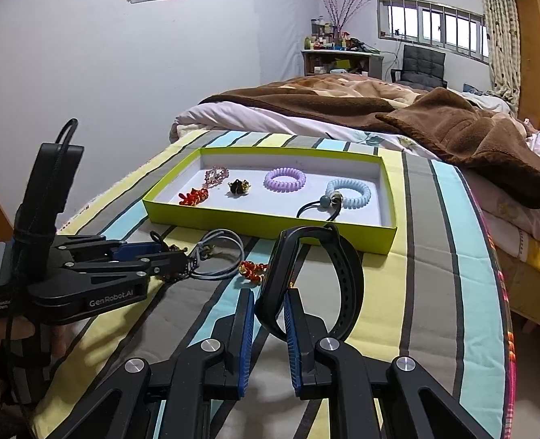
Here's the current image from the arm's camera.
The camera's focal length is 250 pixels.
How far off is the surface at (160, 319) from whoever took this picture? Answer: Its depth is about 0.181 meters.
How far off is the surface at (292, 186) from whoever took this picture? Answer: Its depth is about 0.307 meters.
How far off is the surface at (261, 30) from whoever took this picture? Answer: Its depth is about 1.609 meters.
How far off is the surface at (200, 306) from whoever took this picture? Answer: Its depth is about 0.190 meters.
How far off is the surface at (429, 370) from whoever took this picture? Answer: Its depth is about 0.125 meters.
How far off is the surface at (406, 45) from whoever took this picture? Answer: Its depth is about 1.728 meters.
